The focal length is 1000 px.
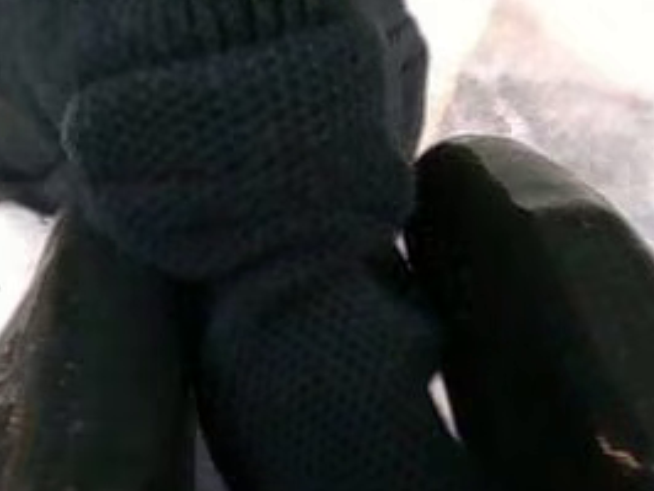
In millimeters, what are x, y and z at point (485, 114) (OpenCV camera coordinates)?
(132, -112, 854)

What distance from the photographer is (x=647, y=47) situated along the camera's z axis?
87.0cm

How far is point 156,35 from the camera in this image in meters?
0.067

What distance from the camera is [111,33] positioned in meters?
0.068

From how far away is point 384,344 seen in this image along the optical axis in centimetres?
7.2

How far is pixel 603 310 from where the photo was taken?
67mm

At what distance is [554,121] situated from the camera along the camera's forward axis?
85.4 centimetres

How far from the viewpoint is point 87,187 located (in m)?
0.069

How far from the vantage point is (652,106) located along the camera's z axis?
861mm

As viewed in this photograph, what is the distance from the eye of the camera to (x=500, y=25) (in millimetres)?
869

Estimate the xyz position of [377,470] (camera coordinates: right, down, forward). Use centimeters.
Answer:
(0.3, 1.6, 6.9)

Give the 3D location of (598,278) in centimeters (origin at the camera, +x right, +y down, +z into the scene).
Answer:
(1.8, 0.2, 6.9)
